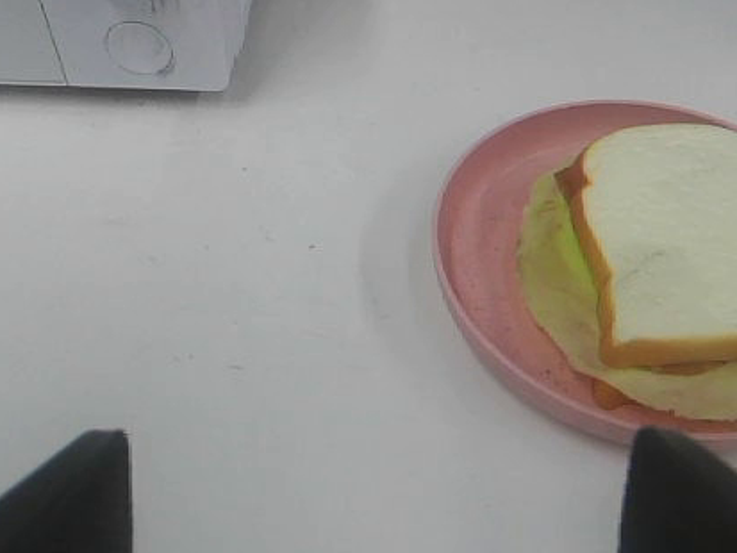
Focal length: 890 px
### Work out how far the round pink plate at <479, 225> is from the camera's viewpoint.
Its depth is about 45.8 cm.

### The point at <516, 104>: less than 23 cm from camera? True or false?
False.

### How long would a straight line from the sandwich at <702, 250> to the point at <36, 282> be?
They're about 31.5 cm apart.

